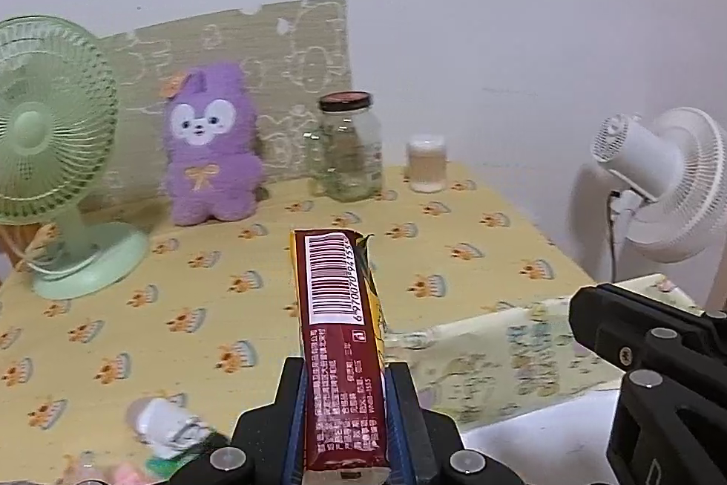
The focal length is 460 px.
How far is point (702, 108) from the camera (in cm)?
78.2
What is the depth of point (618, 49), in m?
0.695
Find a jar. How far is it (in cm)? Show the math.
Pixel: (346, 142)
Opposite edges: (336, 92), (352, 201)
Size in the image = √((352 - 336)² + (201 - 92)²) = 110 px
Actual size ≈ 15.0 cm
Distance from the camera = focal length · actual size / size in the image = 460 · 15.0 / 110 = 62.7 cm
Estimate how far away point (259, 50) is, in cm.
61.7
